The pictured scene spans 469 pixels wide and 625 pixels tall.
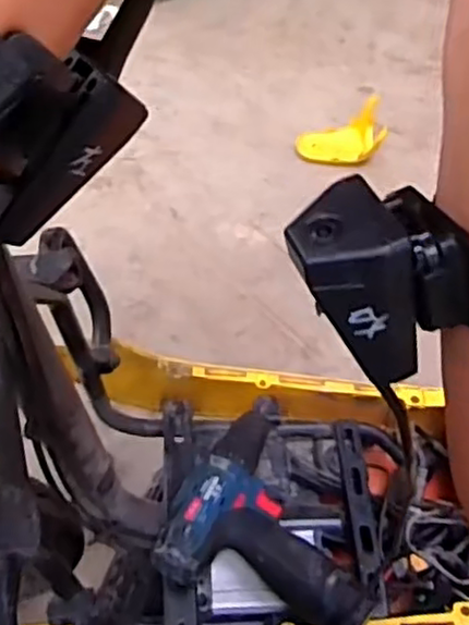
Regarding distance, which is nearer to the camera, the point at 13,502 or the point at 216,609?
the point at 13,502

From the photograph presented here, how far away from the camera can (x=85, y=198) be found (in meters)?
1.29

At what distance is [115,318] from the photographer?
3.920 feet

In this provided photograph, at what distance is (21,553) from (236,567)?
10.54 inches

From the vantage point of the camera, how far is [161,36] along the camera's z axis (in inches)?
61.10

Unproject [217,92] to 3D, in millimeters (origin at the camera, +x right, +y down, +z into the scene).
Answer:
(-36, -474, 1572)

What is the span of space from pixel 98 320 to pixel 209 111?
34.47 inches

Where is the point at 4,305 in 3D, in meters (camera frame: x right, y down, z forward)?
(-0.131, -0.004, 0.419)

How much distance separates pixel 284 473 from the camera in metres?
0.75

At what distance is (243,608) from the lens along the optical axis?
65.5 cm

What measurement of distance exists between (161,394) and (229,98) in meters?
0.94

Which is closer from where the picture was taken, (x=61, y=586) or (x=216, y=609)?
(x=61, y=586)

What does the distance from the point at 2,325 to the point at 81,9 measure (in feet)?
0.85

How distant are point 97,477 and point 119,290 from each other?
64.5 centimetres

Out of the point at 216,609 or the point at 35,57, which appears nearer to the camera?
the point at 35,57

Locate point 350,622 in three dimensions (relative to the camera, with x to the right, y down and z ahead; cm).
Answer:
(9.0, 24.2, 58.6)

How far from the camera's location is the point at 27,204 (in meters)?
0.26

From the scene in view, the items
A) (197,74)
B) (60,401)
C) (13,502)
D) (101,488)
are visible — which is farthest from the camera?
(197,74)

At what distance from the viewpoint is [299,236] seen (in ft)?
0.69

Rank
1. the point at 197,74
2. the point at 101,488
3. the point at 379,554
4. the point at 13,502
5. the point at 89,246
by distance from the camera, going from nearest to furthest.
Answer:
the point at 13,502 → the point at 101,488 → the point at 379,554 → the point at 89,246 → the point at 197,74

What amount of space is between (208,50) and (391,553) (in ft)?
4.09

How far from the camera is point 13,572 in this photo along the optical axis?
17.76 inches

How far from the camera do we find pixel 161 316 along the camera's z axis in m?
1.21
